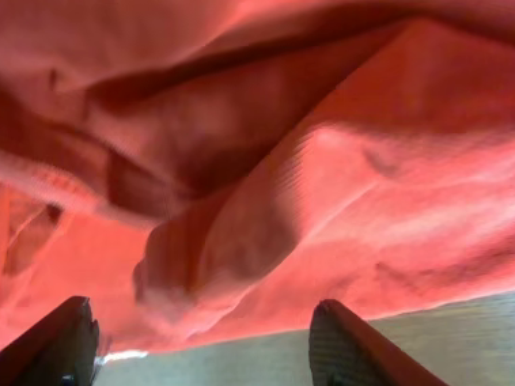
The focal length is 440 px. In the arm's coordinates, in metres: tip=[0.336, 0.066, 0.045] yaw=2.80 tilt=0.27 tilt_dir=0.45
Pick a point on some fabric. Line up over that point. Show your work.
Fabric: pixel (219, 120)
Going straight down, the gripper lands at: (215, 258)
Error right in the image ≈ -0.002 m
Error up in the image ≈ 0.028 m
Image right, in the arm's axes = (cos(yaw), sin(yaw)) = (cos(2.80), sin(2.80)) = (-0.942, 0.335)
Image up, in the arm's axes = (-sin(yaw), cos(yaw)) = (-0.335, -0.942)
Move = error right × image right + error up × image up = -0.002 × (-0.942, 0.335) + 0.028 × (-0.335, -0.942) = (-0.007, -0.027) m
Goal = tip + move = (0.336, 0.066) + (-0.007, -0.027) = (0.329, 0.039) m
Distance to move = √((-0.007)² + (-0.027)²) = 0.028 m
Lined up before moving (within 0.02 m)? 0.028 ≥ 0.02, so no
